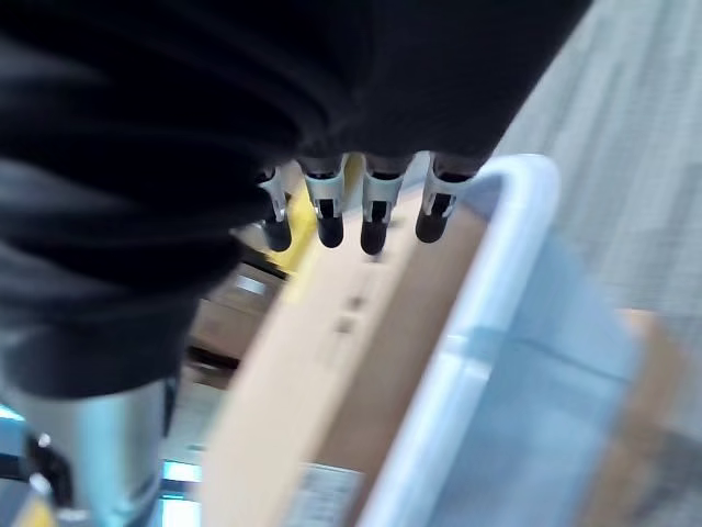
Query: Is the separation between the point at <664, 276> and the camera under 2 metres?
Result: Yep
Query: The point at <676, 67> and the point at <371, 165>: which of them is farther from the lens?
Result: The point at <676, 67>
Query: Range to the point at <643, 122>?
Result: 0.762 metres
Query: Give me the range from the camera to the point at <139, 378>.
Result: 0.069 metres
